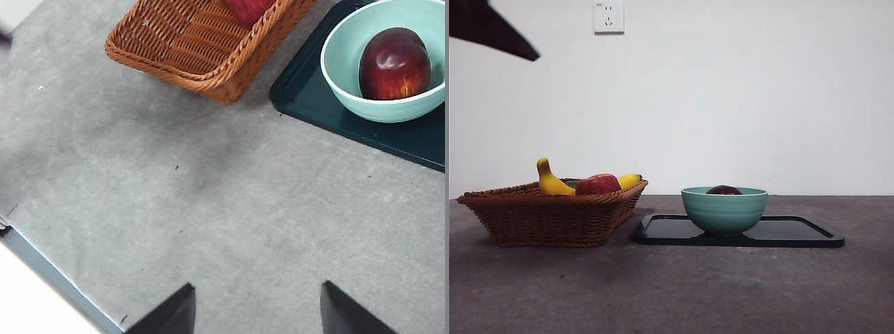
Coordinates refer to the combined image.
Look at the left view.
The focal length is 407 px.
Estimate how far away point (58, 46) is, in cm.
62.2
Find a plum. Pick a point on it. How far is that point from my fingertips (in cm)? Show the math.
Where the fingertips would meet: pixel (259, 296), depth: about 12.3 cm
Plum: pixel (394, 63), depth: about 32.8 cm
Ahead = object depth - fingertip depth = 32.8 - 12.3 = 20.5 cm
Right of the fingertips: about 10.9 cm
Down from the fingertips: about -13.7 cm
Total distance = sqrt(ahead^2 + right^2 + down^2) = sqrt(20.5^2 + 10.9^2 + (-13.7)^2) = 27.0 cm
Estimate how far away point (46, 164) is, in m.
0.499
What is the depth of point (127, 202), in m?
0.429
